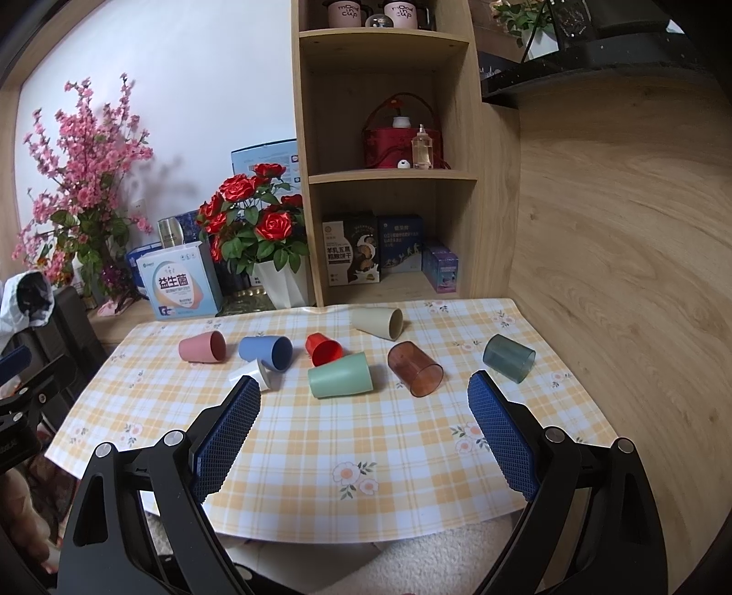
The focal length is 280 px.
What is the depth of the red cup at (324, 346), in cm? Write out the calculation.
True size ≈ 6.0 cm
Endpoints: (308, 354), (336, 341)
Apparent size = √((336 − 308)² + (354 − 341)²) = 31 px
Distance = focal length × true size ÷ apparent size = 280 × 6.0 ÷ 31 = 54.2 cm
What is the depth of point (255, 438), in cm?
40.4
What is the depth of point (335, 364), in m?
0.474
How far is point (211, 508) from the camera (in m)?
0.282
